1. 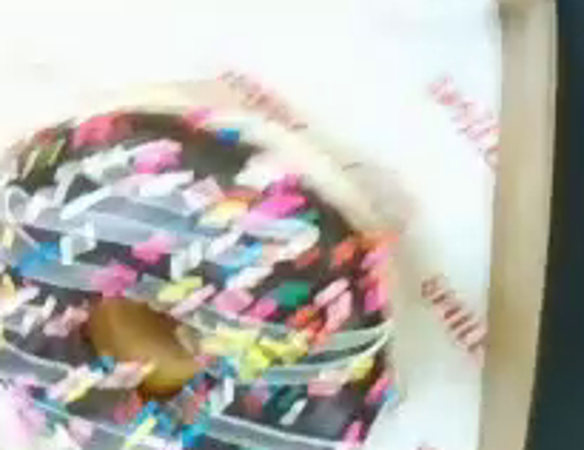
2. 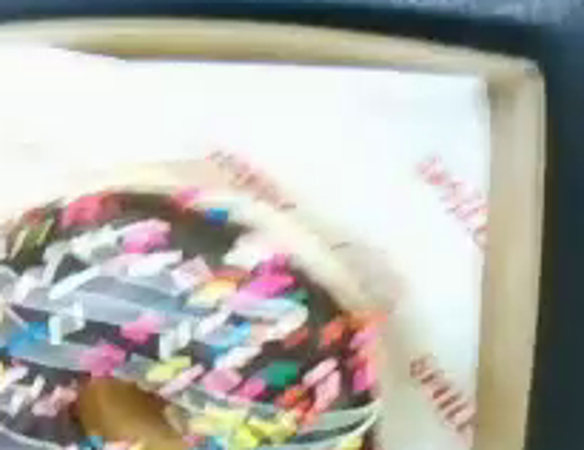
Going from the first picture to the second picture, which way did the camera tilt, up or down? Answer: up
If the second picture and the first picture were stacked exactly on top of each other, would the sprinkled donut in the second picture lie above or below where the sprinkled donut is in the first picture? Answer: below
